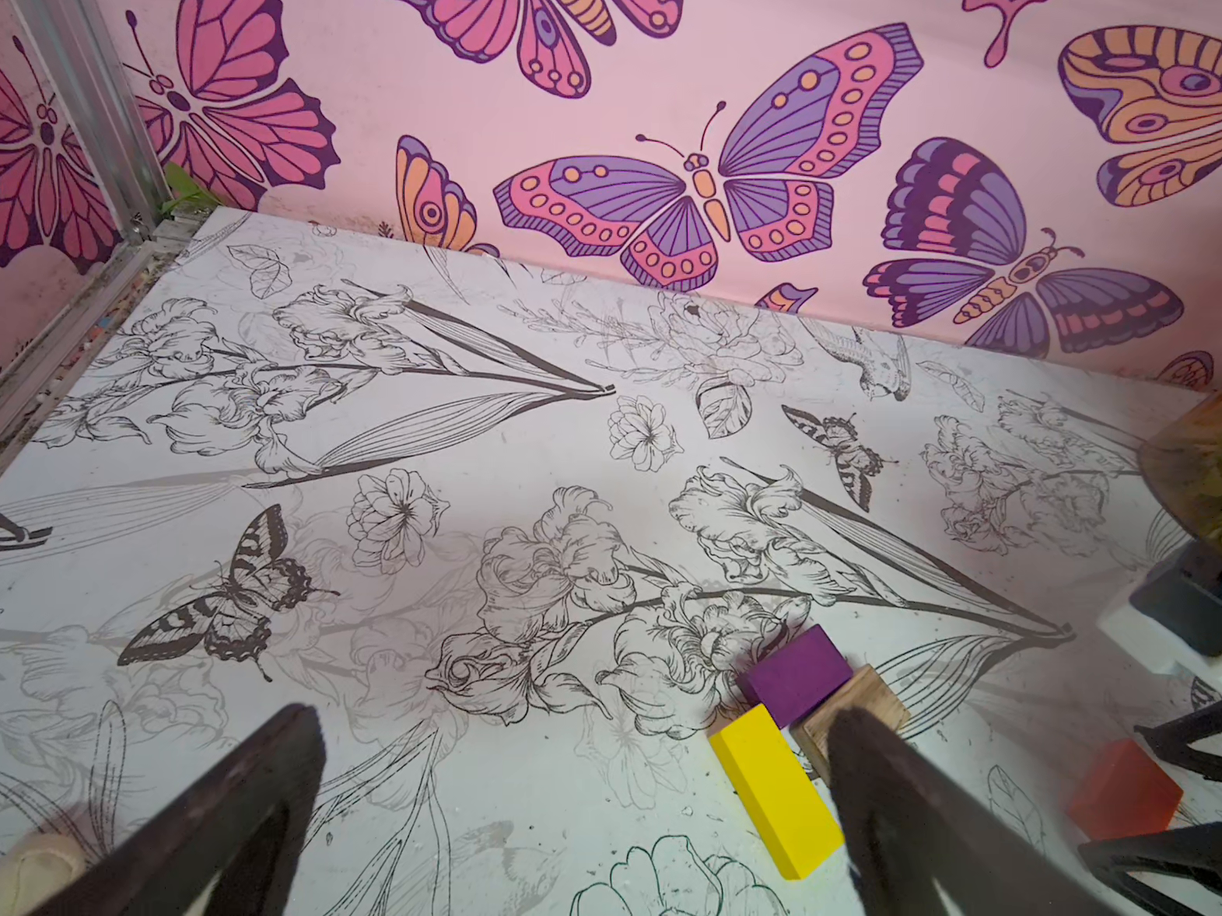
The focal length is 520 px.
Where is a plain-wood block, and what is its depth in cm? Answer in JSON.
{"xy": [812, 739], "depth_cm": 26.4}
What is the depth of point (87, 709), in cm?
22.4
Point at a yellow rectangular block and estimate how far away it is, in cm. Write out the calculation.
Pixel: (796, 823)
Opposite edges: (747, 810), (807, 777)
Size in pixels = sqrt((807 - 747)^2 + (810 - 777)^2) = 68 px
Real size: about 3.3 cm
Distance = focal length * real size / size in pixels = 520 * 3.3 / 68 = 25.2 cm
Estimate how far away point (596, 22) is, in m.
0.37
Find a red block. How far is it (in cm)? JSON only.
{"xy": [1128, 797], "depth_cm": 27.5}
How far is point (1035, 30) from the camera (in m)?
0.37
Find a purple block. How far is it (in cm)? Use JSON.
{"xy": [807, 668], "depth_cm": 28.4}
